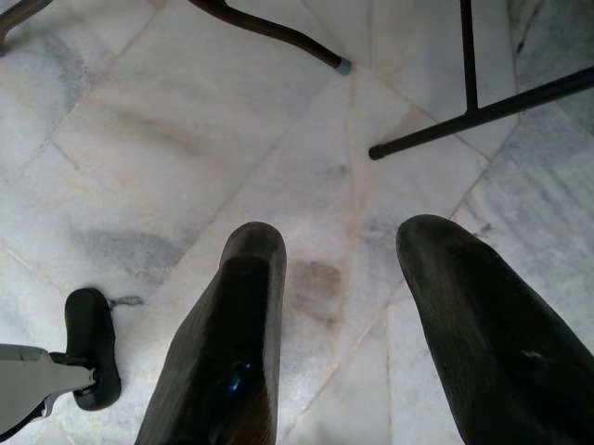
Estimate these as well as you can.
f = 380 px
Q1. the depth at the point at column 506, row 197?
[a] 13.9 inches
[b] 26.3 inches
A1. [b] 26.3 inches

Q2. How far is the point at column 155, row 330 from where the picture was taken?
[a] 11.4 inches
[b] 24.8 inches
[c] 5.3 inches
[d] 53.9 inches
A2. [b] 24.8 inches

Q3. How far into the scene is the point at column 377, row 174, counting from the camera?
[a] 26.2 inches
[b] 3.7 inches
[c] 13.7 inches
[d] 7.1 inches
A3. [a] 26.2 inches

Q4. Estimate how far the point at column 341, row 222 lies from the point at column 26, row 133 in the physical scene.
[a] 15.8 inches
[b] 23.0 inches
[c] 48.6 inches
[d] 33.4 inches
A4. [b] 23.0 inches

